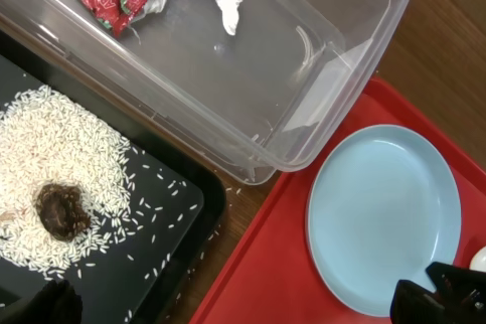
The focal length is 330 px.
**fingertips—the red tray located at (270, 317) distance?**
The fingertips are 9.0 inches from the red tray located at (270, 317).

